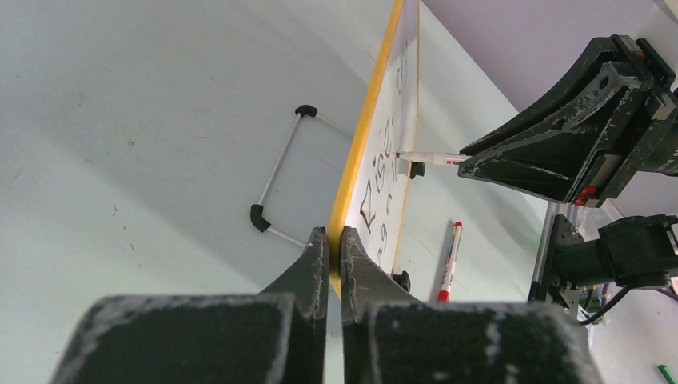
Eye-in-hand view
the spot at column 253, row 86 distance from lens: 37 centimeters
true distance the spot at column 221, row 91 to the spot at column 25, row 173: 17 centimeters
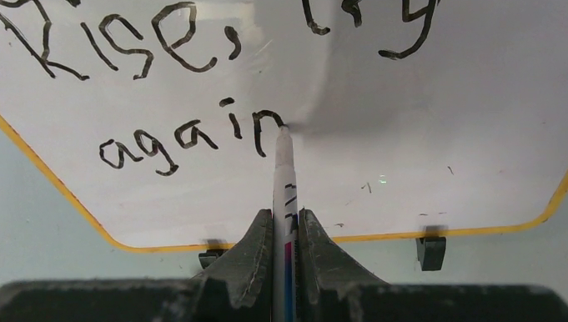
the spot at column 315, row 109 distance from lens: 17 centimeters
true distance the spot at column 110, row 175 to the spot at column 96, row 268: 13 centimeters
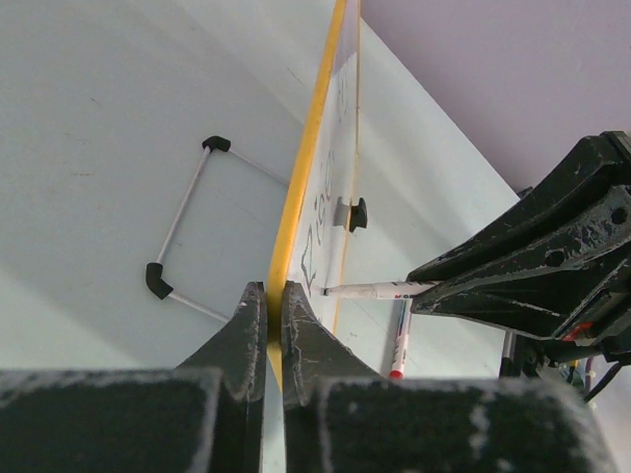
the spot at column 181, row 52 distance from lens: 41 centimeters
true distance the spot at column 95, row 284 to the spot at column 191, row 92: 20 centimeters
